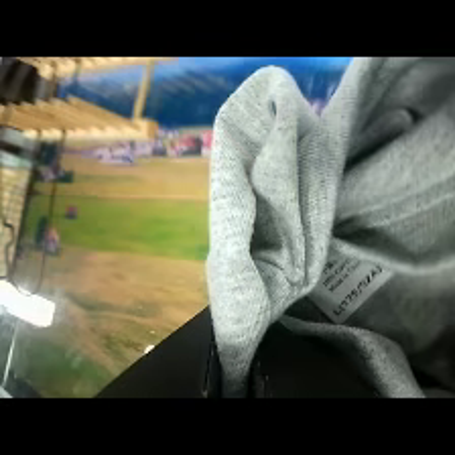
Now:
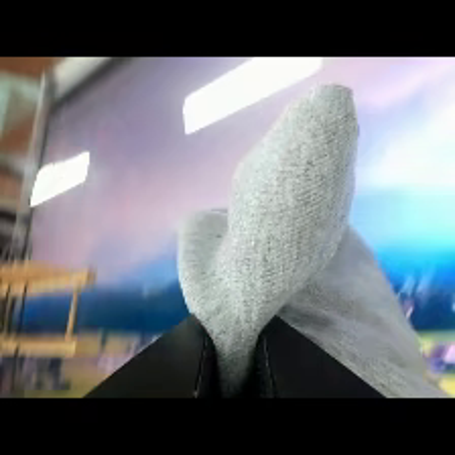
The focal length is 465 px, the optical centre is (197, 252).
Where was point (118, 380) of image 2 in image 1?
on the gripper
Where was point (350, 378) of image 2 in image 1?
on the gripper
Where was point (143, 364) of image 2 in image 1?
on the gripper
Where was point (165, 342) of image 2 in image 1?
on the gripper
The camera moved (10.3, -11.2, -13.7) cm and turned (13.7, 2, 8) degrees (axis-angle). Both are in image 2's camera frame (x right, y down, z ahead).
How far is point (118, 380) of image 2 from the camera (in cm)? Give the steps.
Same point in image 1: it moves with the camera, so can't triangulate
Estimated depth ≈ 11.0 cm
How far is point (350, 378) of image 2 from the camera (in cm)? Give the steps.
Same point in image 1: it moves with the camera, so can't triangulate
Estimated depth ≈ 11.1 cm
